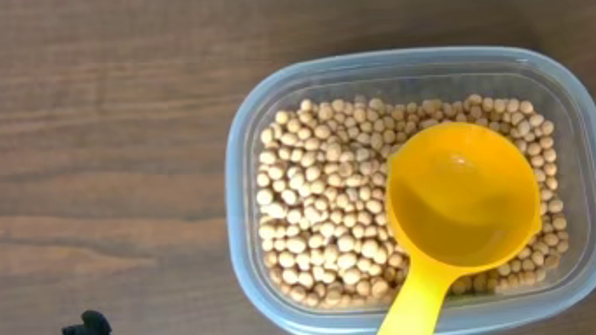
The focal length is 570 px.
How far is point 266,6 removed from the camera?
337mm

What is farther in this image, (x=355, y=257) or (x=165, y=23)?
(x=165, y=23)

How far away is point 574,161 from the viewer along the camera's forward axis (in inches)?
9.38

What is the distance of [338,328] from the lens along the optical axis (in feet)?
0.734

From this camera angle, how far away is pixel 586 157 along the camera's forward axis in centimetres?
23.0

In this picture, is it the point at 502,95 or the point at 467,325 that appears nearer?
the point at 467,325

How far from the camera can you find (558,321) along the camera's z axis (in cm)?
28.3

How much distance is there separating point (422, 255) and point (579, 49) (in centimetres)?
18.3

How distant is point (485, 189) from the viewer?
239 mm

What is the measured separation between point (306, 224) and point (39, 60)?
0.195m

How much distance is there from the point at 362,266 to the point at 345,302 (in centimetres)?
1.7

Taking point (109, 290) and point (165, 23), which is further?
point (165, 23)

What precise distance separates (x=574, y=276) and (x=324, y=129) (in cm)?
12.5

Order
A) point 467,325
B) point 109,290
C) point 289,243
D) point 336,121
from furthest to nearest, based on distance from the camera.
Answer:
1. point 109,290
2. point 336,121
3. point 289,243
4. point 467,325

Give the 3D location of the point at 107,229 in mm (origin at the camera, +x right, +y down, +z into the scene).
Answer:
(-97, 32, 316)

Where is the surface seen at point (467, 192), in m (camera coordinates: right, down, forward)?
(0.075, 0.011, 0.241)

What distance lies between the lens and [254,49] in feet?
1.087

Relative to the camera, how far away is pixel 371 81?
9.92 inches

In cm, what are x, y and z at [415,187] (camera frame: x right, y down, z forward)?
(5.1, 0.9, 24.2)

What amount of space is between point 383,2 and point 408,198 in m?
0.144

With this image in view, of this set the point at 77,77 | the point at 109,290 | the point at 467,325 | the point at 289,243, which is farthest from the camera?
the point at 77,77

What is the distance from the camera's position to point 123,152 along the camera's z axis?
0.325 m

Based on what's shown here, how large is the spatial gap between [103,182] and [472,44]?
220 mm
